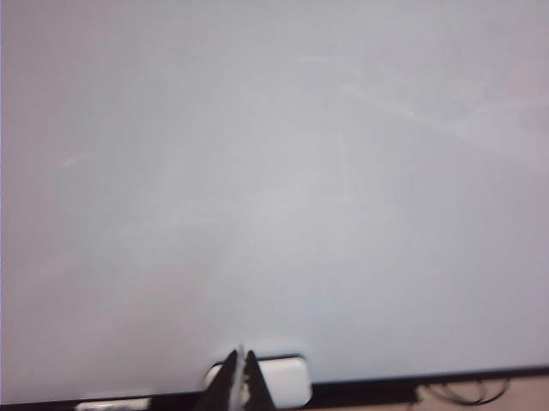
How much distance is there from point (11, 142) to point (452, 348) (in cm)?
57.2

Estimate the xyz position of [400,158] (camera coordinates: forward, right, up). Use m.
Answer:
(0.407, 0.126, 0.047)

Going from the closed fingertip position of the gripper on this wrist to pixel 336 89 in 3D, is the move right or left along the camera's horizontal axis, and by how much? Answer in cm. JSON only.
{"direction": "right", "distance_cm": 6.6}

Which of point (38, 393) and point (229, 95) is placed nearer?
point (229, 95)

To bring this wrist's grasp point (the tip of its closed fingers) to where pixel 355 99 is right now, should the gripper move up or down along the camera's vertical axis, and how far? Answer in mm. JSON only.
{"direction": "up", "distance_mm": 142}

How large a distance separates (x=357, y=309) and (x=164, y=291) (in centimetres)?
23.9

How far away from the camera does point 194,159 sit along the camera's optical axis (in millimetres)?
429

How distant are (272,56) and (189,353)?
383 millimetres

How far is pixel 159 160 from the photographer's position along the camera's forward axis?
433 mm

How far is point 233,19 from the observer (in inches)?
14.93

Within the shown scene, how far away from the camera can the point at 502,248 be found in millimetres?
430

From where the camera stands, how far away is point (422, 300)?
1.508ft

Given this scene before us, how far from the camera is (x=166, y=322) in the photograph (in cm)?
50.3

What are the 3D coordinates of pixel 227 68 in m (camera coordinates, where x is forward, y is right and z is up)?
(0.394, -0.052, 0.138)

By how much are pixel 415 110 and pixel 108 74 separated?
31.7cm

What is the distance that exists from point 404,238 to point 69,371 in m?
0.49

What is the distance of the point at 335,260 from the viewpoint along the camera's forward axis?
45.3 cm

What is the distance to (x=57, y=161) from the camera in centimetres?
44.6

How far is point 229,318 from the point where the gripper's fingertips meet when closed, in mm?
415

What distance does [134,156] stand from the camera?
0.43m

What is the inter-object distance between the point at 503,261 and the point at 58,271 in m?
0.53

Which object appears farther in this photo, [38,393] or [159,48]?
[38,393]

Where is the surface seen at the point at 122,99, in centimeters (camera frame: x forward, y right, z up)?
(41.6, -16.7, 11.1)

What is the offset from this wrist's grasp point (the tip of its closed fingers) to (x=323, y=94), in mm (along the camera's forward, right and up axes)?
(297, 54, 148)
